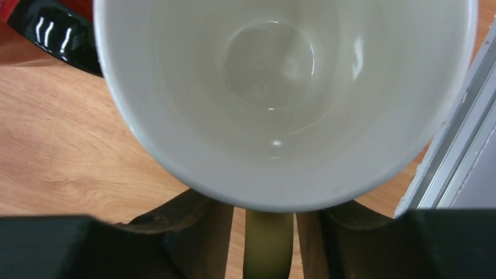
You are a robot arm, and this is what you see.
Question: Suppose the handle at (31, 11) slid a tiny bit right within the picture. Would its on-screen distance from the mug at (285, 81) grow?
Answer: no

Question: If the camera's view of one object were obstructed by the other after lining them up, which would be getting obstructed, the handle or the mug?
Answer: the mug

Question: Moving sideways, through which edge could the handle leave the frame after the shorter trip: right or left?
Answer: left

